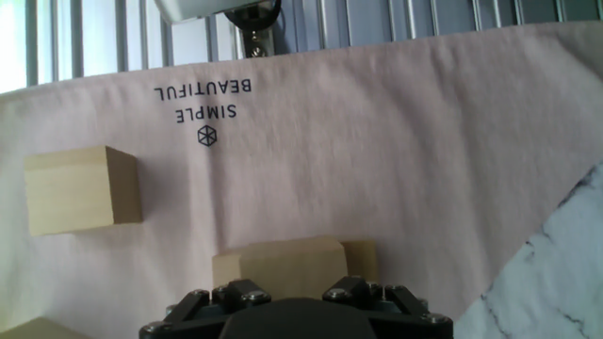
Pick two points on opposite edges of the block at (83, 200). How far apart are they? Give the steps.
Actual span ~ 5.7 cm
Edges: (78, 150), (86, 229)
Span in the image = sqrt((86 - 78)**2 + (229 - 150)**2) = 79 px
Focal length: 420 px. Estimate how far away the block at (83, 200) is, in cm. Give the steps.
Depth = focal length * actual span / span in the image = 420 * 5.7 / 79 = 30.3 cm
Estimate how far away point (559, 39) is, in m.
0.384
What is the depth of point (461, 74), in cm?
38.2
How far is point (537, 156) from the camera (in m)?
0.376
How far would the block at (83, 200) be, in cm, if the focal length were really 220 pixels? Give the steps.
Depth = focal length * actual span / span in the image = 220 * 5.7 / 79 = 15.9 cm
